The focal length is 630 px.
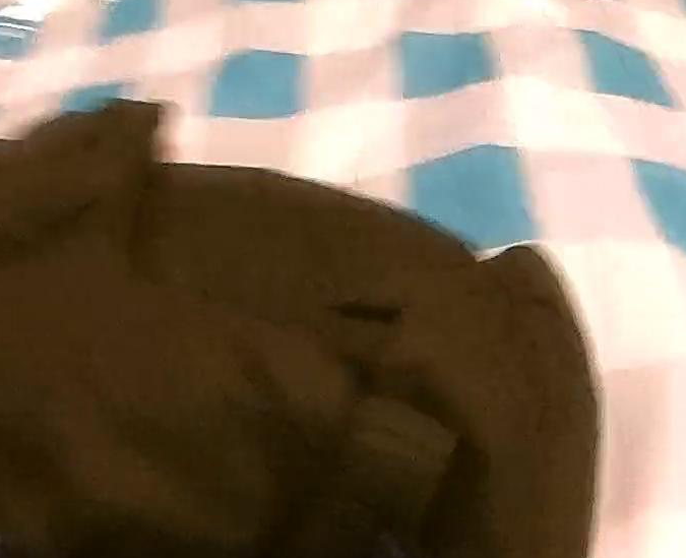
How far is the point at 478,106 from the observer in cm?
26.6

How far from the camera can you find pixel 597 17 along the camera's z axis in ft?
1.028

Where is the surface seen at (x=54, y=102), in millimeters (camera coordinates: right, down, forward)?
(-168, -113, 341)

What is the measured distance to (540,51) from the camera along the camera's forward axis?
0.290m

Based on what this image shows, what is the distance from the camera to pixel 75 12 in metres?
0.407

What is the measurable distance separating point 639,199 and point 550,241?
5.0 centimetres

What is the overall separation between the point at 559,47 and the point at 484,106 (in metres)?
0.071

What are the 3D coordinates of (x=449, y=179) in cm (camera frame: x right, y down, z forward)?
(4.2, -3.9, 24.1)

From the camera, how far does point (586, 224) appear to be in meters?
0.218

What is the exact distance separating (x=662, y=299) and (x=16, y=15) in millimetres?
470

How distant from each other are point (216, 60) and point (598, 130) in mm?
204

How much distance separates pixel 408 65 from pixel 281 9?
0.105m

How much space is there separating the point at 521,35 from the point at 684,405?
20.6 centimetres

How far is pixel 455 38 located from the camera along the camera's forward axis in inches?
11.92

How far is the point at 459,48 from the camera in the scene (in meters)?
0.296

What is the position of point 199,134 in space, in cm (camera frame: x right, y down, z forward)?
(-6.8, -7.2, 29.8)

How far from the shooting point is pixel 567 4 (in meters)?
0.320

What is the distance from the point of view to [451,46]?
29.8cm
